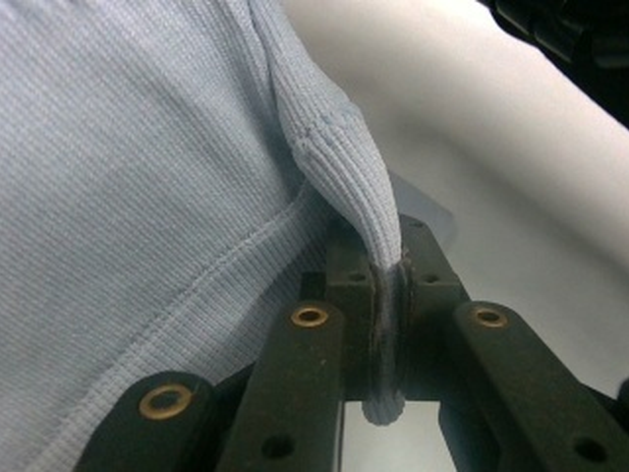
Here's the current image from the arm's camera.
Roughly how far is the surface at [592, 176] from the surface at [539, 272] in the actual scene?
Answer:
7.2 cm
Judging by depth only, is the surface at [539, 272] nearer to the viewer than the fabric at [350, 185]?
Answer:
no
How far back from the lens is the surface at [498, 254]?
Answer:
17.5 cm
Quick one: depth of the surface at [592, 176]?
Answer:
20.7 cm
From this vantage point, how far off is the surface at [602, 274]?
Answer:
18.2 cm
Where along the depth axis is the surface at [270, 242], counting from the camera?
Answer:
12.1 cm
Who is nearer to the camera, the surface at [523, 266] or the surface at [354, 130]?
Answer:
the surface at [354, 130]
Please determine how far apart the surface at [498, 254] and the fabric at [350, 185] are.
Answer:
10.7 cm
